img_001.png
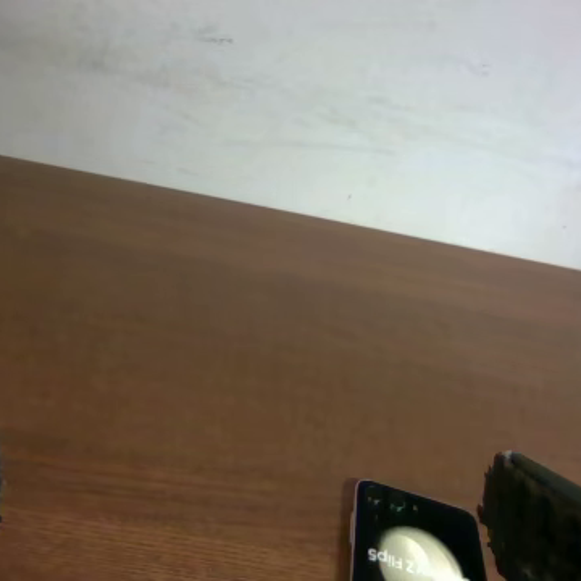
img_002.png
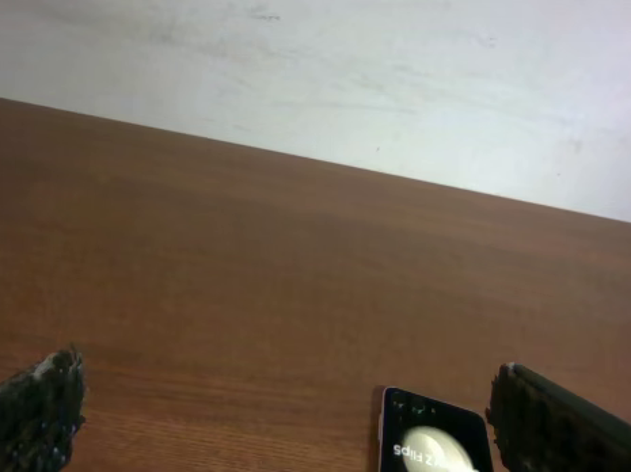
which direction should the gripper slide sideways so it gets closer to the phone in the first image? Right
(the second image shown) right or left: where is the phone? Right
